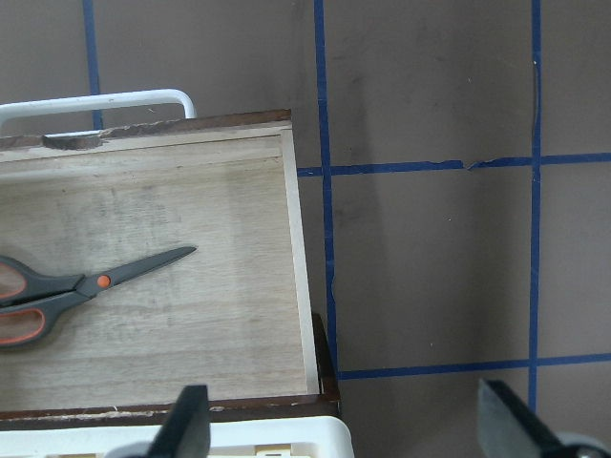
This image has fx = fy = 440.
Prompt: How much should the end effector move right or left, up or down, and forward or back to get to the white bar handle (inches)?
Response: 5.1 inches to the left, then 5.6 inches up, then 7.9 inches forward

